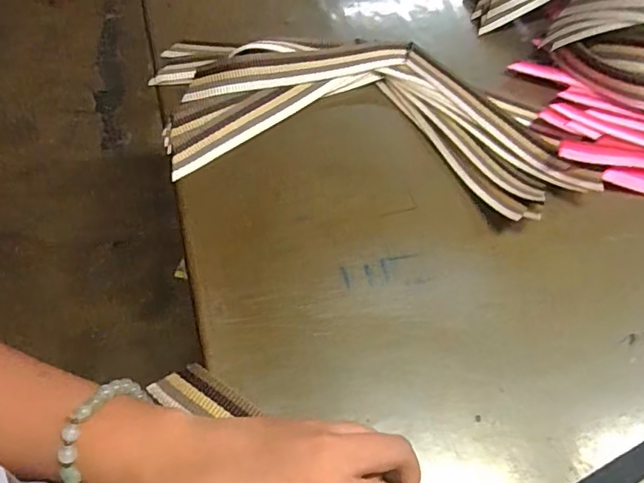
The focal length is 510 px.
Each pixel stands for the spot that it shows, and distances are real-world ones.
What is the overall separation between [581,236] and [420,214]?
125mm

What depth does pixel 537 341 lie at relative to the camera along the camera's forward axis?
0.35 meters

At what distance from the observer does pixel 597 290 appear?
372 mm

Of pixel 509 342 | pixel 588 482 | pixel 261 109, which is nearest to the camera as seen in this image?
pixel 588 482

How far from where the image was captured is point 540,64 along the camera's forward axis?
47.5 cm

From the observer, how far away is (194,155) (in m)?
0.40

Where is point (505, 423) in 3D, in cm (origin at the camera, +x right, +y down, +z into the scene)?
(11.4, 11.3, 31.8)

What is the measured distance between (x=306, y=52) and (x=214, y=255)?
0.679ft

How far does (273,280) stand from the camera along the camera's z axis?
0.35m

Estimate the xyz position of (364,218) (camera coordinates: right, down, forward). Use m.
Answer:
(0.033, -0.017, 0.390)

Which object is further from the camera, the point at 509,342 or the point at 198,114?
the point at 198,114

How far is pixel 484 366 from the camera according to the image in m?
0.34

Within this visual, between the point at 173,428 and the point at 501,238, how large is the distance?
0.27 meters

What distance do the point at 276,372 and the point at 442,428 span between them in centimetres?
10.8

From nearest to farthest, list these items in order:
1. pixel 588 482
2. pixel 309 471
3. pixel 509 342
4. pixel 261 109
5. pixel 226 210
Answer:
pixel 309 471 < pixel 588 482 < pixel 509 342 < pixel 226 210 < pixel 261 109

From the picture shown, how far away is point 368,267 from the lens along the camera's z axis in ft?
1.21

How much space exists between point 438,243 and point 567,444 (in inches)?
6.06

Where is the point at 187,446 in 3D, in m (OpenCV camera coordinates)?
(-0.063, 0.097, 0.241)

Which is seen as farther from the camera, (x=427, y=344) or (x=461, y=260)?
(x=461, y=260)

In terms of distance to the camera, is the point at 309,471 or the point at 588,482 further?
the point at 588,482

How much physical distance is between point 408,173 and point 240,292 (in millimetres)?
164

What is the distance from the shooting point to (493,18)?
0.51 metres

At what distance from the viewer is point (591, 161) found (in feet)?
1.34
